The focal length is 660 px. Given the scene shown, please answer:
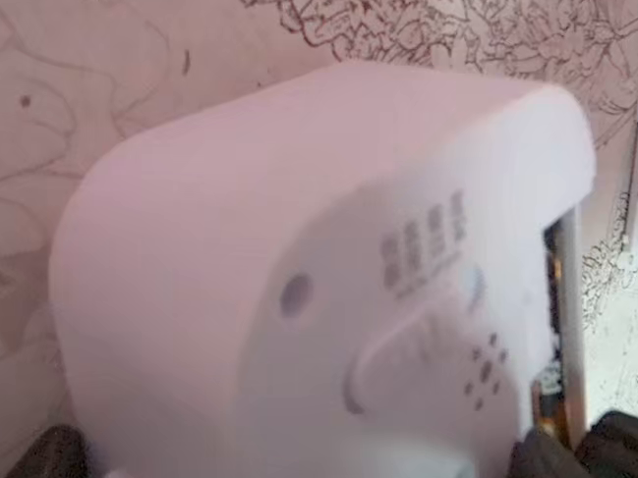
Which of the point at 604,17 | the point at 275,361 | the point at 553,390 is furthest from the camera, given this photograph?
the point at 604,17

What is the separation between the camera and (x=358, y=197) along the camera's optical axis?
71mm

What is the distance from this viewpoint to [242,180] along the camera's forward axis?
78mm

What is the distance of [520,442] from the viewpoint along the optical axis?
0.102 meters

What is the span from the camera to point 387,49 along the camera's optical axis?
138mm

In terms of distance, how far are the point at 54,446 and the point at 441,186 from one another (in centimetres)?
6.0

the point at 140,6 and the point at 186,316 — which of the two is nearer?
the point at 186,316

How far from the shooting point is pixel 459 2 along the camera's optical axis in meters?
0.152

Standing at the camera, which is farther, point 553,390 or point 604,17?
point 604,17

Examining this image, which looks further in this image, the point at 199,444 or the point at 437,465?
the point at 437,465

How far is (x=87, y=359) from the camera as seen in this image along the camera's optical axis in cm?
8.6

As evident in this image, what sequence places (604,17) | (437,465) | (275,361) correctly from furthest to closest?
(604,17)
(437,465)
(275,361)

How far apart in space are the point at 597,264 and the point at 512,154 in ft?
0.513

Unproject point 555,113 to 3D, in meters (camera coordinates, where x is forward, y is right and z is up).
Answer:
(0.097, 0.035, 0.018)

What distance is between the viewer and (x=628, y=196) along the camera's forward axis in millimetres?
242

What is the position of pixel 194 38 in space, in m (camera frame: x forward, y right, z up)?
(0.105, -0.021, 0.031)

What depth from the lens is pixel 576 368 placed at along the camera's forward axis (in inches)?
4.78

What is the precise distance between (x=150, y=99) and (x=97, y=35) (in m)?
0.013

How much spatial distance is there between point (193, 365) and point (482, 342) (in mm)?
42

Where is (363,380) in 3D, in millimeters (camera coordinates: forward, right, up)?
(77, 5, -14)

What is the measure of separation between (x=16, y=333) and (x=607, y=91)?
0.190 meters

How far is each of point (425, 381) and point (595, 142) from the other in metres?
0.158

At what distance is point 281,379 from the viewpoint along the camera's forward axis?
0.225ft
